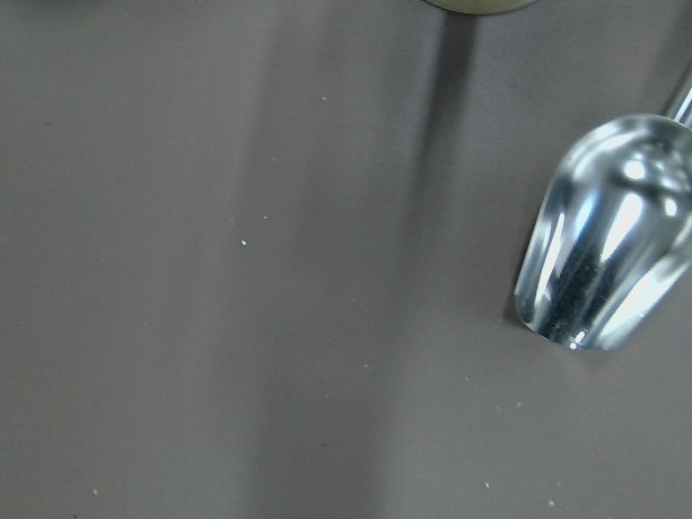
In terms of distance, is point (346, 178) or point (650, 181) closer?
point (650, 181)

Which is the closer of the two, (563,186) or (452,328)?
(563,186)

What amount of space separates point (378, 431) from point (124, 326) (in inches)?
7.47

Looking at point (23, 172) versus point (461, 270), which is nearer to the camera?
point (461, 270)

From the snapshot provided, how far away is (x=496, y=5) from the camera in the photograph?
364 mm

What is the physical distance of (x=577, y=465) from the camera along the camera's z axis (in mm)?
331

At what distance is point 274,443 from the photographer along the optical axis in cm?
34.9

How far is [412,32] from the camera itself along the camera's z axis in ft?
1.22

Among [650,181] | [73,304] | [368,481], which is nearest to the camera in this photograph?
[650,181]

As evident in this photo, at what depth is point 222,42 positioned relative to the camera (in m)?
0.38

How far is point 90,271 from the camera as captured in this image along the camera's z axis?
37.3 cm

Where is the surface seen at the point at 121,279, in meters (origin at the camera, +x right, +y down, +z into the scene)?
(-0.159, 0.014, 0.370)

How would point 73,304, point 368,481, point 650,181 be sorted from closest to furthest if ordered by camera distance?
point 650,181
point 368,481
point 73,304

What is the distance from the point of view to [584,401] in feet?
1.10

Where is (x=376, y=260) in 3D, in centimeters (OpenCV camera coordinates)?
(2.1, 0.0, 35.6)

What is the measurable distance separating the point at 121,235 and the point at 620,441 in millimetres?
362

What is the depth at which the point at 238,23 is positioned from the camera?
0.38 m

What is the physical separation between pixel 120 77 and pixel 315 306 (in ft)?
0.74

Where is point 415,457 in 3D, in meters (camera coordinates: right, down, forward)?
(0.045, 0.129, 0.340)

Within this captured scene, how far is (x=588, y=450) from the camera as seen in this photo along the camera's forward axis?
33.2cm

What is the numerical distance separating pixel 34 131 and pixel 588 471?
0.45m

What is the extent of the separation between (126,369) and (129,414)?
0.03 meters

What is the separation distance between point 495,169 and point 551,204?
5.2 cm
